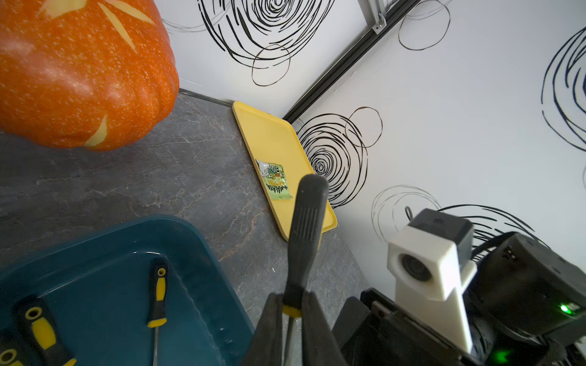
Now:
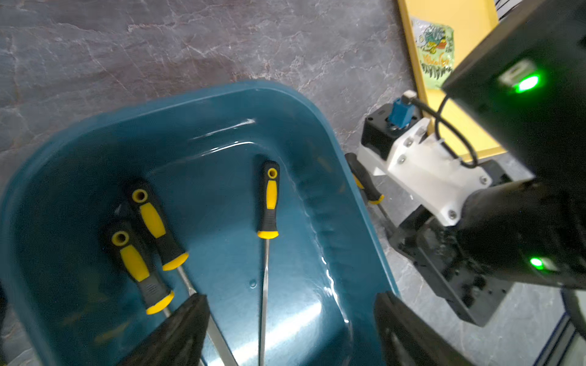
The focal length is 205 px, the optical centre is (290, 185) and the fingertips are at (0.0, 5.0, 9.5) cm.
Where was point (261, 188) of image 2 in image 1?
[152, 286]
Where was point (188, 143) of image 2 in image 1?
[87, 261]
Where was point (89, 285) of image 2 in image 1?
out of view
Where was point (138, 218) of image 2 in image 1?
[28, 334]
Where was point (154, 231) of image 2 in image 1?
[44, 343]
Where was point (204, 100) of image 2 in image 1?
[104, 235]
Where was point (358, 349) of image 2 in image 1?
out of view
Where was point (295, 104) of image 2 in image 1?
[179, 225]
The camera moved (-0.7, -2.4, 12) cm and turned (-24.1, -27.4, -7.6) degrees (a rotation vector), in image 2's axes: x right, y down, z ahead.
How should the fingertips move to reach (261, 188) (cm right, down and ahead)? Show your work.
In image 1: (152, 286)
Lens distortion: small, but non-square pixels can throw off triangulation
Depth ≈ 17.4 cm
Right of the camera = (x − centre x) × depth / focal length = (261 − 290) × 17.4 / 205 = -2.5 cm
Down from the camera = (y − centre y) × depth / focal length = (188 − 185) × 17.4 / 205 = 0.3 cm
Offset = (right, down, depth) − fingertips = (-2.5, 0.3, 17.4) − (0.0, 5.0, 9.5) = (-2.5, -4.7, 7.9) cm
Is that point where the fingertips would close? no
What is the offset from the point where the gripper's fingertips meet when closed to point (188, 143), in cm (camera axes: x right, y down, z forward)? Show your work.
In image 1: (87, 261)
Lens distortion: small
Corrected for the turn = (87, 261) rotated by (24.1, 27.4, 7.6) degrees = (229, 149)
Shift in x = 229 − 188 = 41 px
Pixels from centre = 229 − 290 = -61 px
Depth = (focal length × move right − pixels from centre × move ahead) / shift = (205 × (-0.7) − (-61) × 12) / 41 = (-143.5 − (-732)) / 41 = 588.5 / 41 = 14.4 cm
Right of the camera ≈ -7.1 cm
Down from the camera ≈ -2.7 cm
Offset = (right, down, depth) − fingertips = (-7.1, -2.7, 14.4) − (0.0, 5.0, 9.5) = (-7.1, -7.7, 4.9) cm
Is that point where the fingertips would close? no
